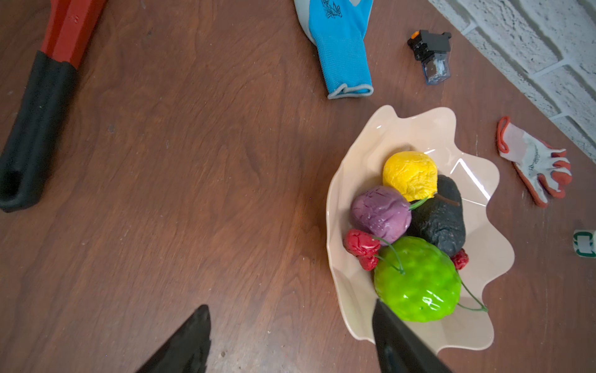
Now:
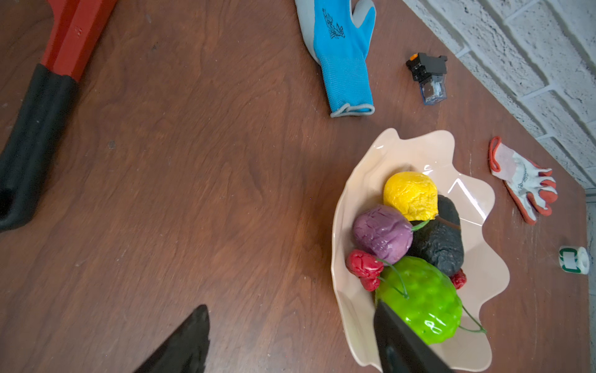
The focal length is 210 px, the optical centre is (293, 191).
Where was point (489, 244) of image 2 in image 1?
[495, 226]
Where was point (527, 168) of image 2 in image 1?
[539, 149]
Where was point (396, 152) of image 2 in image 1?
[395, 132]
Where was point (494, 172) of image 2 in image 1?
[502, 154]
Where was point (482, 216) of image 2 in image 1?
[486, 196]
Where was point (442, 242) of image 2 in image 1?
[442, 222]
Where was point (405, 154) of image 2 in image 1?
[404, 134]
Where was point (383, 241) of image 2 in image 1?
[380, 219]
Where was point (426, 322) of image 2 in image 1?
[423, 298]
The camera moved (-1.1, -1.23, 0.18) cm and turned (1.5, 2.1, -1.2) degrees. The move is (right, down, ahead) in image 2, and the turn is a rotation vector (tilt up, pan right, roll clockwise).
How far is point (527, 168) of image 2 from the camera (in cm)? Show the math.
Same point in image 1: (539, 149)
Lens distortion: small
Without the rotation = (539, 149) rotated by (-1.5, -2.1, 1.2) degrees = (521, 161)
Parallax in y = 161 - 168 = -7 px, too small to triangulate
Depth ~ 44.7 cm
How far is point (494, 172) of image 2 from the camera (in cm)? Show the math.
Same point in image 1: (502, 154)
Lens distortion: small
Without the rotation = (502, 154) rotated by (-1.5, -2.1, 1.2) degrees = (487, 165)
Parallax in x = 487 - 494 = -7 px, too small to triangulate
Depth ~ 40.4 cm
